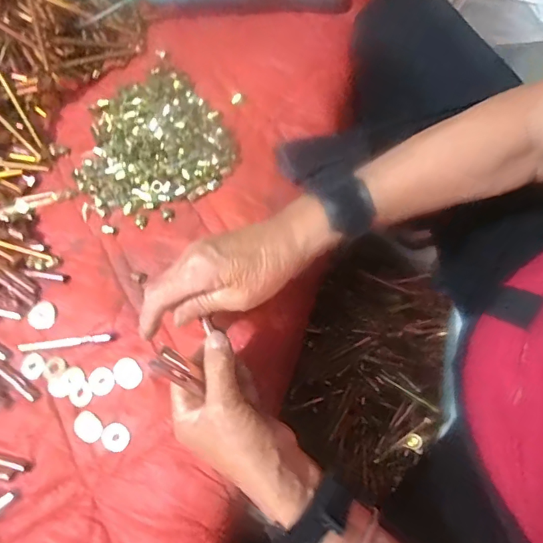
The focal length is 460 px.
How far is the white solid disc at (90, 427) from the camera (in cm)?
41.4
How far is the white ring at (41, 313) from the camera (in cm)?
44.2
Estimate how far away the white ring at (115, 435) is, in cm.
41.1
